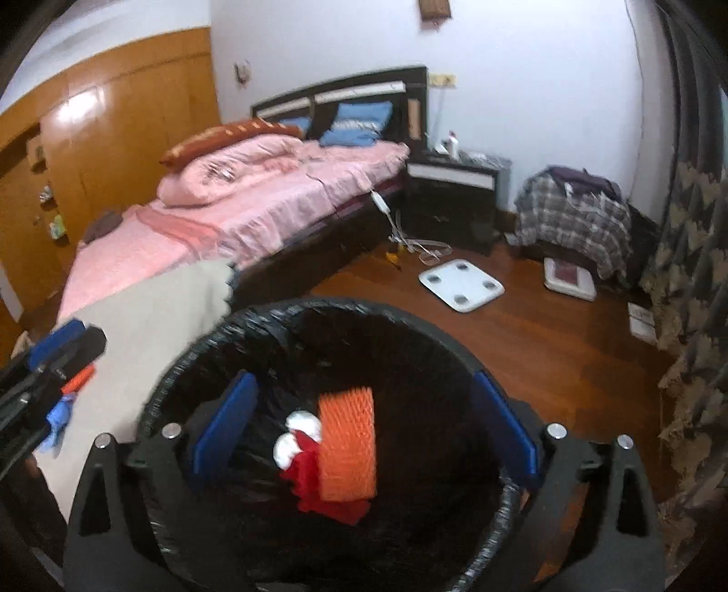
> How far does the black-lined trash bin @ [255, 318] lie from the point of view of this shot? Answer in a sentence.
Seen from the camera, the black-lined trash bin @ [255, 318] lies at a depth of 0.285 m.
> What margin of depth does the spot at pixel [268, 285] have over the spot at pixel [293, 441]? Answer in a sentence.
The extra depth of the spot at pixel [268, 285] over the spot at pixel [293, 441] is 0.722 m.
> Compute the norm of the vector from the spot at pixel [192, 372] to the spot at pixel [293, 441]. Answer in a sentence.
distance from the spot at pixel [192, 372] to the spot at pixel [293, 441] is roughly 0.159 m
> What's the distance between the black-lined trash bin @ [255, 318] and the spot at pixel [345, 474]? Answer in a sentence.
The straight-line distance between the black-lined trash bin @ [255, 318] and the spot at pixel [345, 474] is 0.190 m.
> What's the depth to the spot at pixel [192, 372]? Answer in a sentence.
In this image, the depth of the spot at pixel [192, 372] is roughly 0.242 m.
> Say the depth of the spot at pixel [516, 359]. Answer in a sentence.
The photo places the spot at pixel [516, 359] at a depth of 0.815 m.
